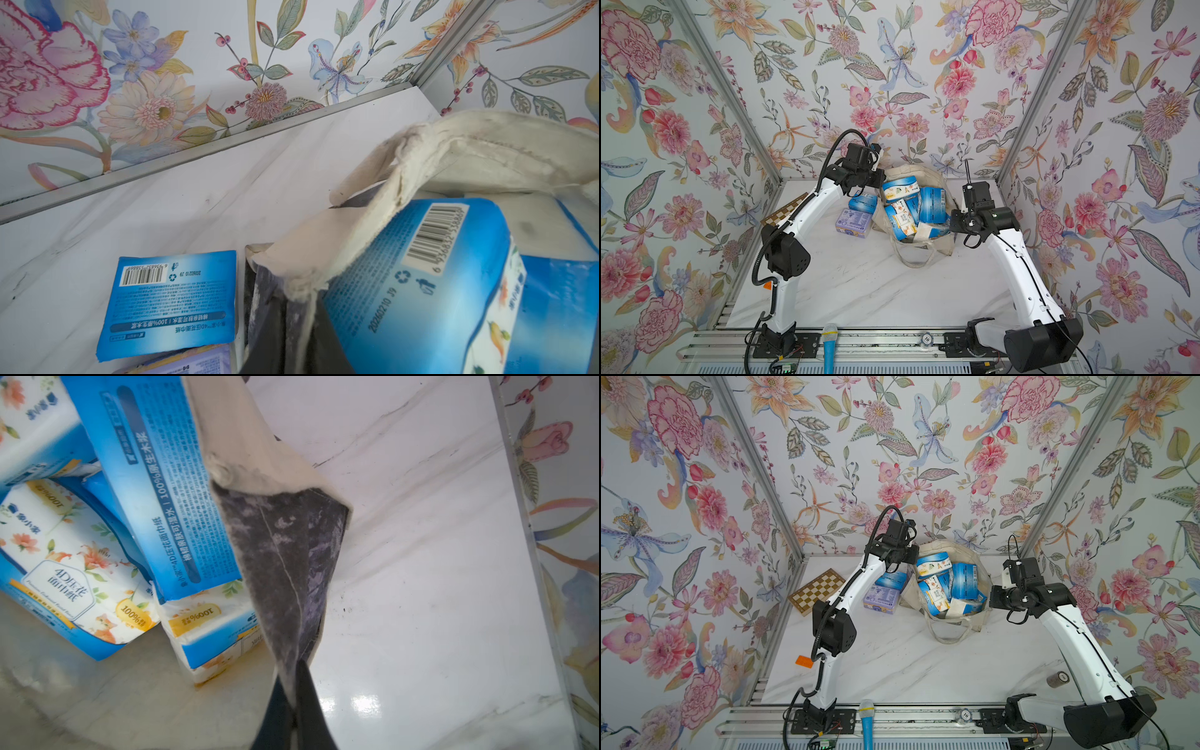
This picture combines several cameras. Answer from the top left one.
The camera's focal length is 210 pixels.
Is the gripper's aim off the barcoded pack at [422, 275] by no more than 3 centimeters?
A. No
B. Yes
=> A
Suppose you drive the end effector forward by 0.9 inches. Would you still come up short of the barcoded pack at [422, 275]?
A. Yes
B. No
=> B
